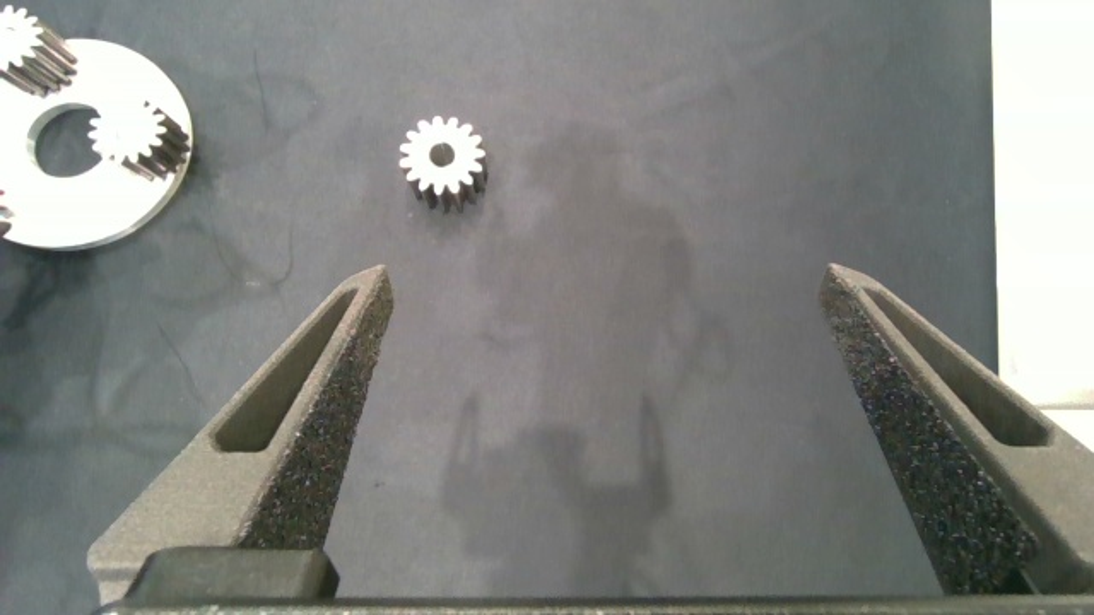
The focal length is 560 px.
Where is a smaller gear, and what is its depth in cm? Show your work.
Pixel: (139, 139)
Edges: (125, 166), (153, 108)
Size in the image = √((153 − 125)² + (166 − 108)²) = 64 px
Physical size ≈ 3.8 cm
Distance from the camera = focal length × physical size ÷ size in the image = 560 × 3.8 ÷ 64 = 33.2 cm
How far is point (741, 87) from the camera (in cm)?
38.5
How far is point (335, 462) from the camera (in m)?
0.095
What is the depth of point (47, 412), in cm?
32.1
